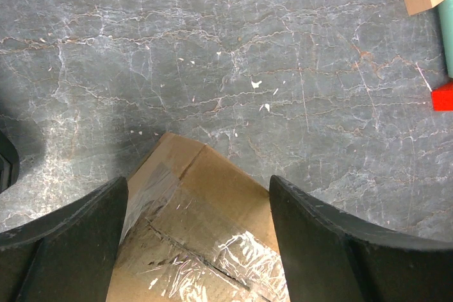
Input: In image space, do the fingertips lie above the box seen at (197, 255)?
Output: Yes
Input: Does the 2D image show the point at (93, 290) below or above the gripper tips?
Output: Below
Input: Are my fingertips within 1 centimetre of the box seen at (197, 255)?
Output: No
